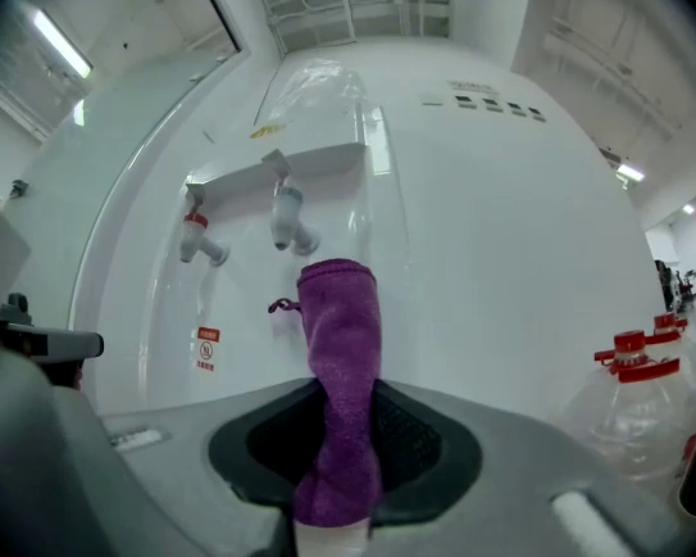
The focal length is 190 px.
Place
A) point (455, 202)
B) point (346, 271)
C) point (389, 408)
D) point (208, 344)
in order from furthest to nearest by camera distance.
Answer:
point (455, 202)
point (208, 344)
point (346, 271)
point (389, 408)

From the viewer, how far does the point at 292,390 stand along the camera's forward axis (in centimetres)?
8.2

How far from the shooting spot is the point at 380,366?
99 mm

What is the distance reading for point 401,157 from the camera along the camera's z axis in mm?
270

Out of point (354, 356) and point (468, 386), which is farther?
point (468, 386)

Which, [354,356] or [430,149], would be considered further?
[430,149]

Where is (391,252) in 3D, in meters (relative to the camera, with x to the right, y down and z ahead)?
(0.031, -0.019, 0.135)

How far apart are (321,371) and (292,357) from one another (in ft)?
0.230

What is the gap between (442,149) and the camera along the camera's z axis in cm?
26.8

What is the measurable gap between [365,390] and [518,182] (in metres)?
0.356

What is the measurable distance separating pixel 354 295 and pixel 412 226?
0.490 feet

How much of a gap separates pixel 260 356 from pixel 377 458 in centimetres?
12.5

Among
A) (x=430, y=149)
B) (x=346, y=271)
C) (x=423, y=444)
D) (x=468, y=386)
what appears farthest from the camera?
(x=430, y=149)

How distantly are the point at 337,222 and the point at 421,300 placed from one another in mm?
112

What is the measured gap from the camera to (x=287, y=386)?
0.087m

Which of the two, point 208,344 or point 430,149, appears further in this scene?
point 430,149

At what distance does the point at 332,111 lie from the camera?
0.644 feet

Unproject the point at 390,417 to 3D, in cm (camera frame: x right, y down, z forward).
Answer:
(1.9, 6.2, 7.4)

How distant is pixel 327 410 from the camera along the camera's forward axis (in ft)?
0.284

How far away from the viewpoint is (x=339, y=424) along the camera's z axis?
0.083 m

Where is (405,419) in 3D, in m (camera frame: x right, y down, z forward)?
(0.023, 0.055, 0.064)

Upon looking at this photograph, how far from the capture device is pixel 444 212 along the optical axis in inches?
8.53

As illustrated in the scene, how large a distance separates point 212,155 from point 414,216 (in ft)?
0.979
